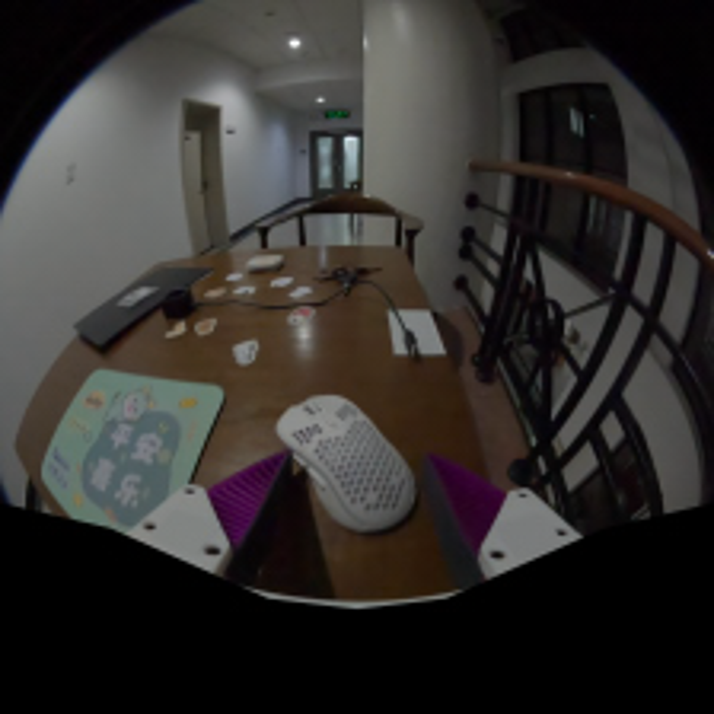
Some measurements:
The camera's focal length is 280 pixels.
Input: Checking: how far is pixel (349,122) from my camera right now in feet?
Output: Maybe 15.5 ft.
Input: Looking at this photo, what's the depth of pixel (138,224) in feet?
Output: The depth is 5.2 ft.
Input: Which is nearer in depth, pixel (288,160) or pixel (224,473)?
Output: Pixel (224,473) is closest.
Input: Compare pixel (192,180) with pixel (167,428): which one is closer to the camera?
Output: Should be pixel (167,428).
